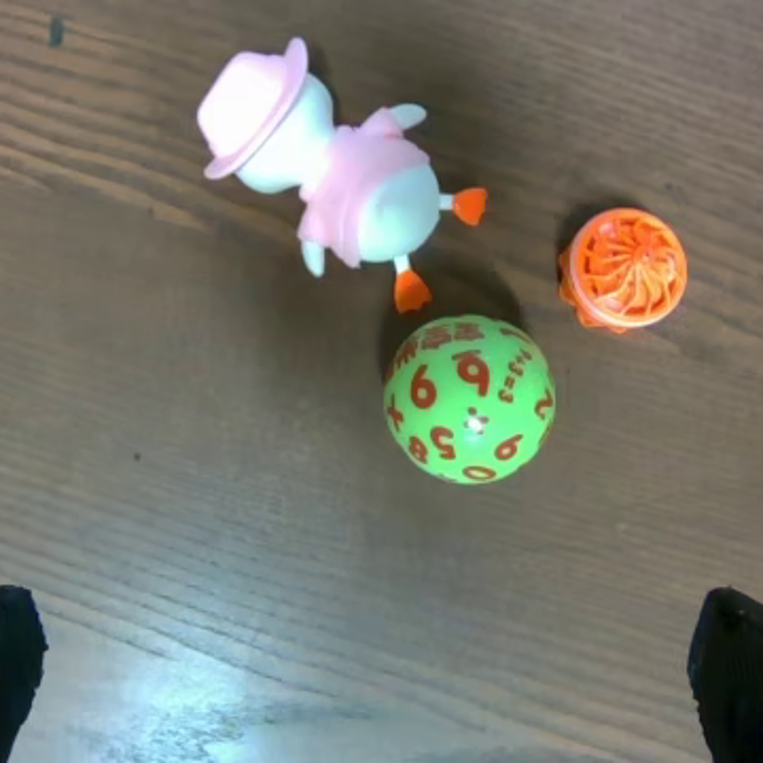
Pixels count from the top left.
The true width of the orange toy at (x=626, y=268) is 2.1 inches.
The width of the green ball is 2.5 inches.
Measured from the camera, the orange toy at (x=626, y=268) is 11.6 inches away.
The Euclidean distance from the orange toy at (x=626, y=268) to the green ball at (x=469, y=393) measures 4.2 inches.
